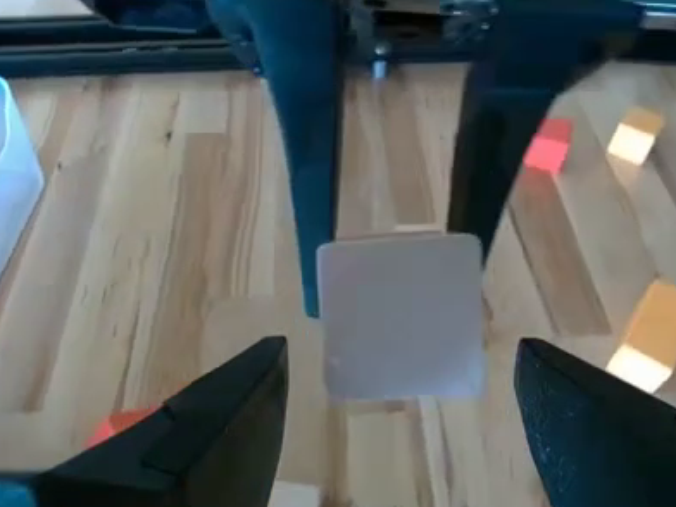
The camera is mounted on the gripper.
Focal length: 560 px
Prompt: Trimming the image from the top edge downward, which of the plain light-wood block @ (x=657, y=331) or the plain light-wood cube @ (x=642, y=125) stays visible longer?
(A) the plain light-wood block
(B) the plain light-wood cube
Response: (A) the plain light-wood block

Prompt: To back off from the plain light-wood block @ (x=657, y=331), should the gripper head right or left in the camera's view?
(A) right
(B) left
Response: (B) left

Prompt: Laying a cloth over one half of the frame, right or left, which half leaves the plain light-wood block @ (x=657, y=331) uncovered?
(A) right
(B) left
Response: (B) left

